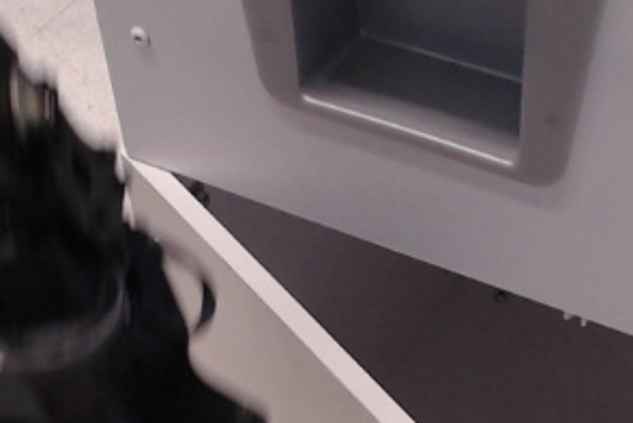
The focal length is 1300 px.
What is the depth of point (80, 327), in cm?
35.1
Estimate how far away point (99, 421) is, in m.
0.382
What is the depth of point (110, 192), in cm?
35.0
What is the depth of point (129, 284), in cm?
36.9
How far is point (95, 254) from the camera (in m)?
0.340
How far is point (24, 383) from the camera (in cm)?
40.4
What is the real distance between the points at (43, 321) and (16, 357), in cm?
1.2
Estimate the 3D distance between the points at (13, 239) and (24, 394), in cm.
8.6
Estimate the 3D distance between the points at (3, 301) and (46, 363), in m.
0.020
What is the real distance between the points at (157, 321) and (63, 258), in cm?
6.0
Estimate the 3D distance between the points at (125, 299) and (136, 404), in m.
0.038
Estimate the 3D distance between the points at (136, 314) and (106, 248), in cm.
3.8
